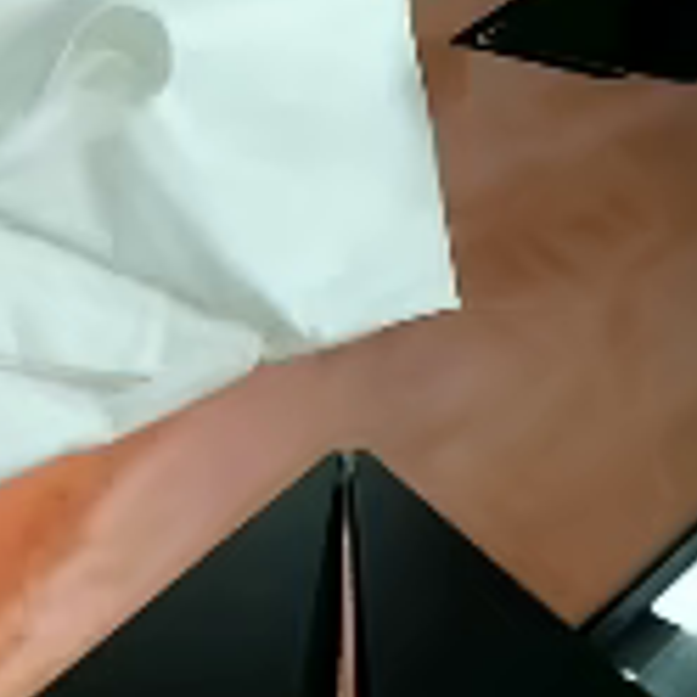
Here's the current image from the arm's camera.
Judging by depth only, is the surface at 222,351 nearer to the viewer than the surface at 621,340?
Yes
Would you say the surface at 598,148 lies more than 400 mm from where the camera is?
Yes
I want to know how far the surface at 424,452 is from the surface at 598,148. Answer in millimeters. Digits only.
204
Give me the depth of the surface at 424,452. Answer in millimeters. Digits only.
606
How far is the surface at 306,227 from me, looking through this camera, in millimeters? Digits only.
522
